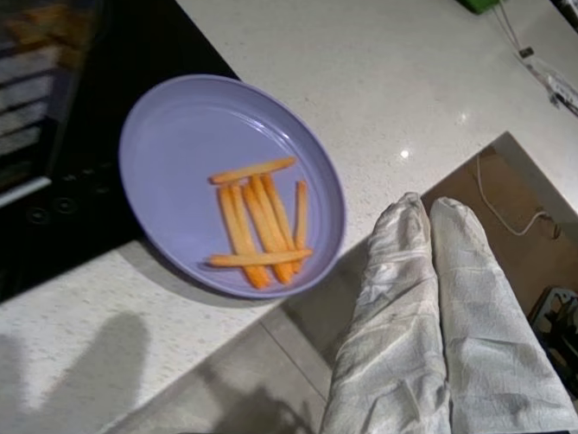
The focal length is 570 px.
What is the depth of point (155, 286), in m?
0.393
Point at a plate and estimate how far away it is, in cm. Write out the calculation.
Location: (181, 147)
Opposite edges: (148, 91), (314, 284)
Size in the image = sqrt((314 - 148)**2 + (284 - 91)**2) = 255 px
Actual size ~ 19.2 cm
Distance from the camera = focal length * actual size / size in the image = 570 * 19.2 / 255 = 42.9 cm
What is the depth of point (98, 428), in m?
0.330
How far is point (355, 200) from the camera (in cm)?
56.4
